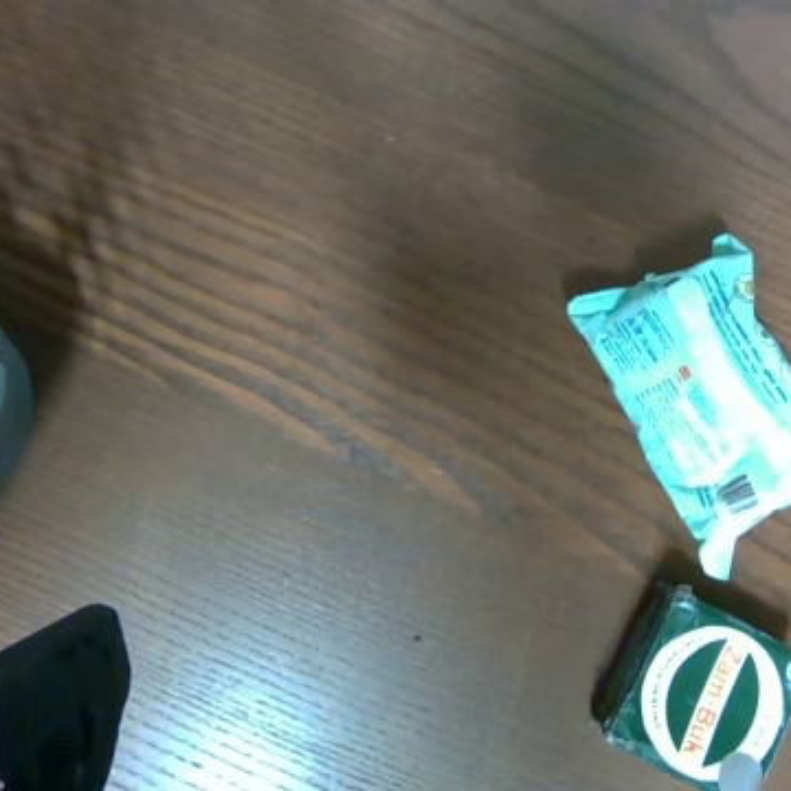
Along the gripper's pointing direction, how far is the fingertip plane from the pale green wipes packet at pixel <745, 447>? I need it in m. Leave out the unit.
0.165
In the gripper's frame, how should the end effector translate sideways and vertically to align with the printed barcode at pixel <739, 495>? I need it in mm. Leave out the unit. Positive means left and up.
-105, -81
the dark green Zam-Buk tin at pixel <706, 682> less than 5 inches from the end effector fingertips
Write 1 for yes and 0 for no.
0
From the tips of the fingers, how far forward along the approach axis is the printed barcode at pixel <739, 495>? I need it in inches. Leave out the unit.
6.2
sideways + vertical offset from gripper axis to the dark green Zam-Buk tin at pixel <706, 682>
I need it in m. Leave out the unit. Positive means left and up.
-0.092, -0.143
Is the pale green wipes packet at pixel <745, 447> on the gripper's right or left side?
right
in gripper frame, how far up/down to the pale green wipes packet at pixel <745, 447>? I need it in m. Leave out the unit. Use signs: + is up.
-0.065
